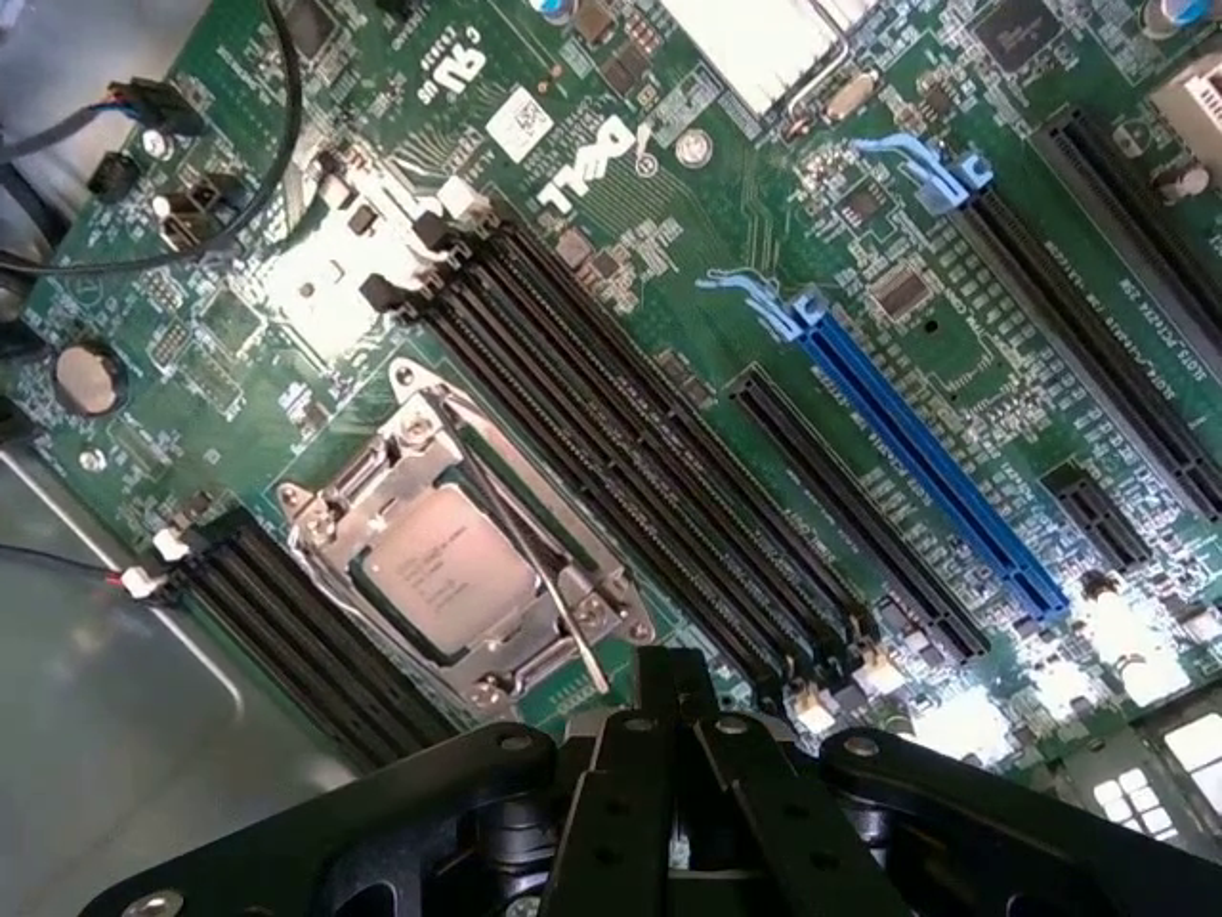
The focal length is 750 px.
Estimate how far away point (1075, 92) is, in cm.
15.2
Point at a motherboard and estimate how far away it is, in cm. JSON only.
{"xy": [764, 247], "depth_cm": 17.4}
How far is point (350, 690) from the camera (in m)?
0.240
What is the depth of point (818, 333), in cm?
16.8
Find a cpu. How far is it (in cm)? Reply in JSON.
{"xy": [443, 568], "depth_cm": 21.2}
